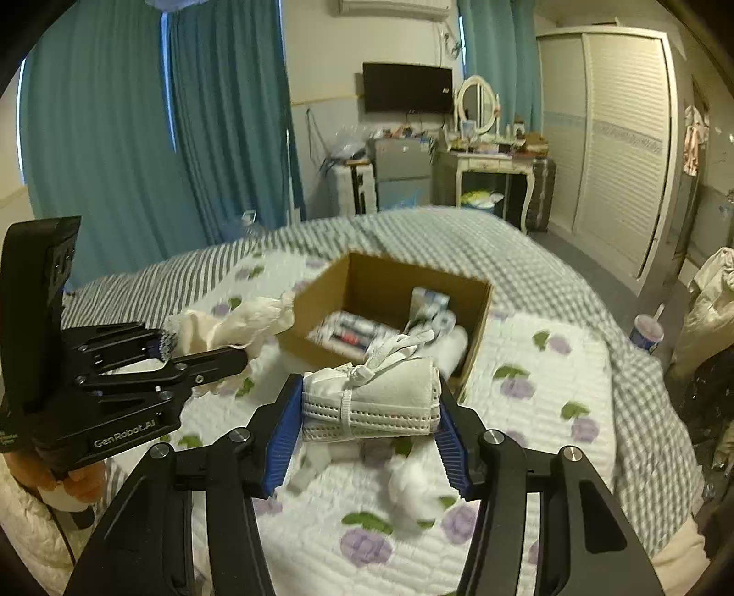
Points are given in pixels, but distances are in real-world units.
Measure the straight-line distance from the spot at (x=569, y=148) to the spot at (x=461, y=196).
Just about 120 centimetres.

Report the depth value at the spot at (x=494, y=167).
Approximately 181 centimetres.

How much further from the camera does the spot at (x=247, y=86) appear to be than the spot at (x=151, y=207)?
24 centimetres farther.

